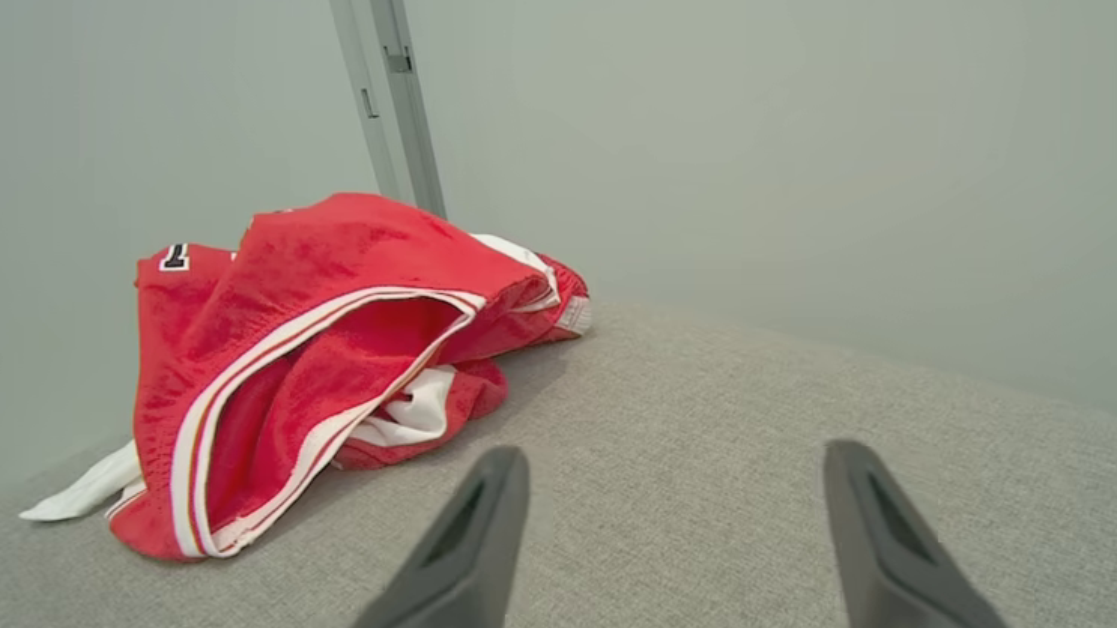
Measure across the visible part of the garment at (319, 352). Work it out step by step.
Actual span ≈ 13.9 cm
Endpoints: (251, 224), (379, 464)
Apparent span = √((379 - 251)² + (464 - 224)²) = 272 px
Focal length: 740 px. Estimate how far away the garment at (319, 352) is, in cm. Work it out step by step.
Distance = focal length · actual span / apparent span = 740 · 13.9 / 272 = 37.8 cm
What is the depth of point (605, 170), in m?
0.894
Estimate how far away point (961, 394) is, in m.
0.391
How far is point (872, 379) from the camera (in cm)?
40.8
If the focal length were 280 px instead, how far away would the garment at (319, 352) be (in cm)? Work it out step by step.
Distance = focal length · actual span / apparent span = 280 · 13.9 / 272 = 14.3 cm
